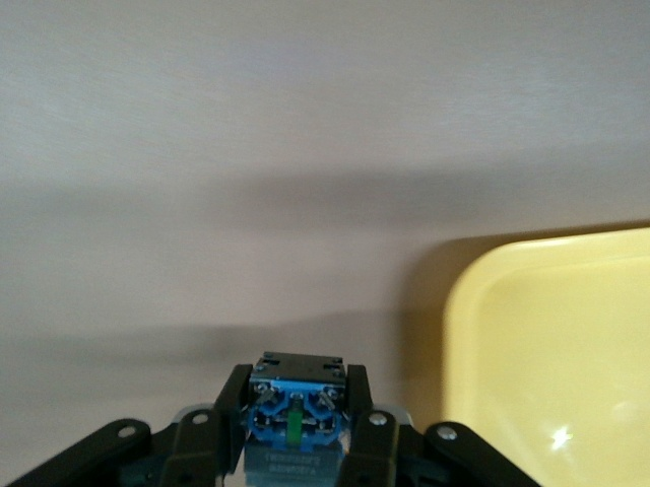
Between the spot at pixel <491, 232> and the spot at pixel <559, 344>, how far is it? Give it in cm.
8.9
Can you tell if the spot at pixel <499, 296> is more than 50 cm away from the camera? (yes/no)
No
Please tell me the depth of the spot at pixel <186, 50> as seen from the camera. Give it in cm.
17.8
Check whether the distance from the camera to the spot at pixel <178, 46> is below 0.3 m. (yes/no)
Yes
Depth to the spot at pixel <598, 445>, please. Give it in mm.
264
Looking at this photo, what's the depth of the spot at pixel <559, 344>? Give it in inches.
9.5
